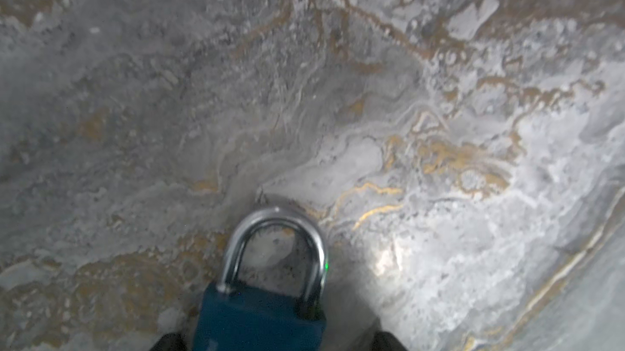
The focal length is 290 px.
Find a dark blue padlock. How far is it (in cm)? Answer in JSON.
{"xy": [259, 332], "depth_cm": 8.2}
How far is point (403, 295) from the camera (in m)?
0.095
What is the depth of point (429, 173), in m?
0.091
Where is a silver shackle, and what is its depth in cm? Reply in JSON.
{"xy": [267, 216], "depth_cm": 9.1}
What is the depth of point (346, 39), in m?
0.088
